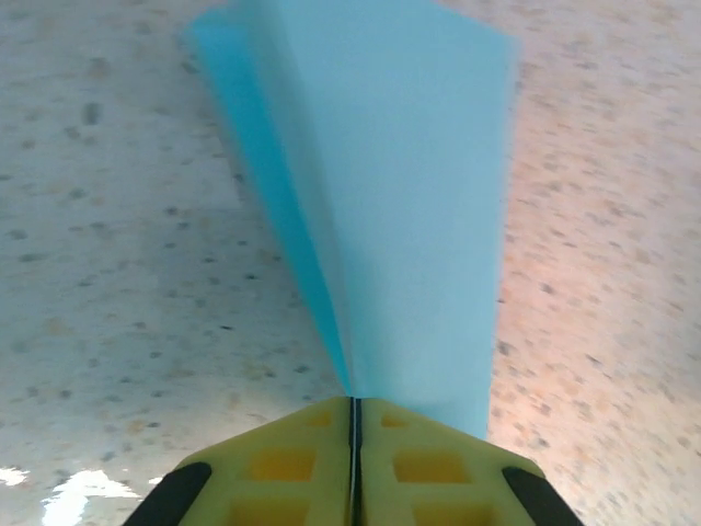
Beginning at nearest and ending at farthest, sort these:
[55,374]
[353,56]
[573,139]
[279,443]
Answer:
1. [279,443]
2. [55,374]
3. [353,56]
4. [573,139]

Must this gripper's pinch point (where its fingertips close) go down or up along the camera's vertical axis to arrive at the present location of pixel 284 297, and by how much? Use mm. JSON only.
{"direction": "up", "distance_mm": 24}

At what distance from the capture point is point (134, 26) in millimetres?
105

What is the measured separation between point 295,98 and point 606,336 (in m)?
0.136

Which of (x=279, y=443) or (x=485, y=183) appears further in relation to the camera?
(x=485, y=183)

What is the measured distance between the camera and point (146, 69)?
10.6 centimetres

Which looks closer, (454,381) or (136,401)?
(136,401)

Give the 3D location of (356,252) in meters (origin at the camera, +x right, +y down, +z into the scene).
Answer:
(0.002, -0.003, 0.125)

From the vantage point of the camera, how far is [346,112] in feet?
0.411

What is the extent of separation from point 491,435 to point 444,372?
30 millimetres

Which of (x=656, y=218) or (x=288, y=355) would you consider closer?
(x=288, y=355)

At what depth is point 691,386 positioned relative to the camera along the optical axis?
0.169m

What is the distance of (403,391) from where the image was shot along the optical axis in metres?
0.130

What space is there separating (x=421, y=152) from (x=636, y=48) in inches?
3.84

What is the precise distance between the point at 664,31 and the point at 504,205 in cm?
9.7

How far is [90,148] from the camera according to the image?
103 mm

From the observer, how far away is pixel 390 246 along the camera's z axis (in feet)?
0.419

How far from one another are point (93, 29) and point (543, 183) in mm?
138

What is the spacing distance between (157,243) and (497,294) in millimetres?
104

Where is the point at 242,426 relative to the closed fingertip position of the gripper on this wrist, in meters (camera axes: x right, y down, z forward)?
(-0.031, 0.011, 0.023)

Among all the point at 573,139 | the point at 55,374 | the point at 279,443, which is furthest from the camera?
the point at 573,139

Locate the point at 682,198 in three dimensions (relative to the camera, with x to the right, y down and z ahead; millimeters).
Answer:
(130, -25, 164)

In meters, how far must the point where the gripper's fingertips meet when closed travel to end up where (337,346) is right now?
0.033

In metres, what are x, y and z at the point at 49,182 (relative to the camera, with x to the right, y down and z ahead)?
(-0.072, -0.019, 0.101)

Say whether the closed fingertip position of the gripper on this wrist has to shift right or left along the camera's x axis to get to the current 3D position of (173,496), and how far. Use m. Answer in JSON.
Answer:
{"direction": "left", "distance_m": 0.024}

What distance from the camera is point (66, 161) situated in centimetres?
10.2

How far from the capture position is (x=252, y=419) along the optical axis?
0.117 metres
